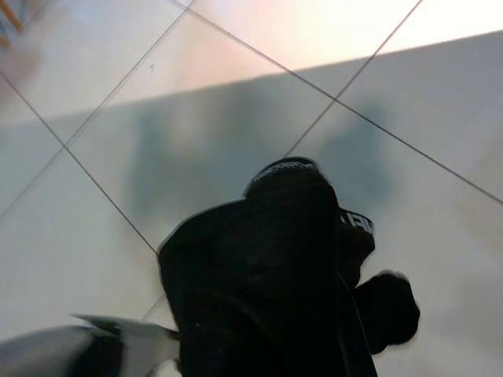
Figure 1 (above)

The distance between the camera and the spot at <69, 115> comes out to 1.043 metres.
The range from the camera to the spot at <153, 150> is 0.903 metres.
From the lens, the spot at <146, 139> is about 0.920 metres away.
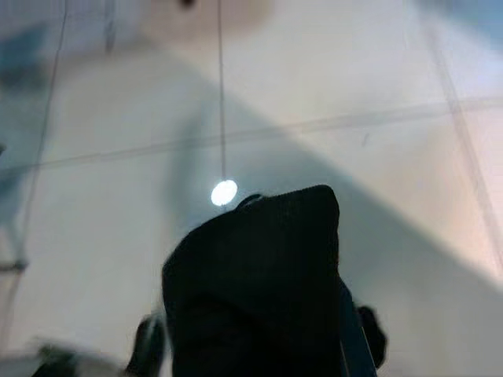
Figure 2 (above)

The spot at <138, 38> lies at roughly 1.020 metres from the camera.
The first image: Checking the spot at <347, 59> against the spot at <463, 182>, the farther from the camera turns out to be the spot at <347, 59>.
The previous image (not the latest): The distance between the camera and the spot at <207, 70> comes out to 0.933 metres.
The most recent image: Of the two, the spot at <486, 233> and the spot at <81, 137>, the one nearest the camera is the spot at <486, 233>.
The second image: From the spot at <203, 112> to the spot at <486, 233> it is 0.721 metres.
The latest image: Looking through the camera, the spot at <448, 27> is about 0.839 metres away.
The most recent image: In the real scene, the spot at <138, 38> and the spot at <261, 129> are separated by 0.541 metres, point to point.
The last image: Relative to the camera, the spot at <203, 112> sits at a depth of 0.879 metres.
